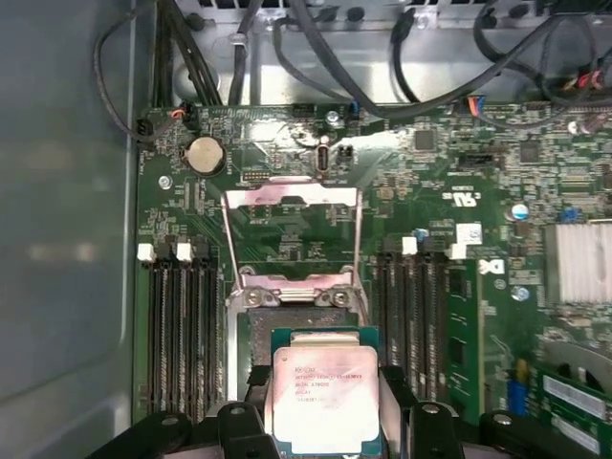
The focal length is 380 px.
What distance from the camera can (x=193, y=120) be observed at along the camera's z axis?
8.12 inches

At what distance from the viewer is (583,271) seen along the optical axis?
19.6 cm

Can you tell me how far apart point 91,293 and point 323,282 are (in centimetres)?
11.0

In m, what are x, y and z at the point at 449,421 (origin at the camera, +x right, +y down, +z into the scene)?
(0.039, 0.050, 0.100)

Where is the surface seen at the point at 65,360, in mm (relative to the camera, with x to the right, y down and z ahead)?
(-98, 52, 154)

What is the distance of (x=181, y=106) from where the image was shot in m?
0.197

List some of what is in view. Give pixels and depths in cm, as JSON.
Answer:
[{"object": "green motherboard", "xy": [429, 192], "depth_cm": 21.0}, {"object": "cpu", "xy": [320, 397], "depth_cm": 15.0}]

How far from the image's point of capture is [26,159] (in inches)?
5.21

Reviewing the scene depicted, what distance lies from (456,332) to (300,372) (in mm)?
84

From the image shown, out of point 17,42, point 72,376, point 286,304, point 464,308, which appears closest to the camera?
point 17,42

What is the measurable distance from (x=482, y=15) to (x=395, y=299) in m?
0.180

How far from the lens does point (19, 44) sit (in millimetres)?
129

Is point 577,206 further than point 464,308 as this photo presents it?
Yes

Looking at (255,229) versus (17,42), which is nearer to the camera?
(17,42)

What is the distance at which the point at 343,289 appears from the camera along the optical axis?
0.655ft

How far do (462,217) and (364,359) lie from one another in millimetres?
103

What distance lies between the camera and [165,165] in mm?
214

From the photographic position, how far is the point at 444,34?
23.1 cm
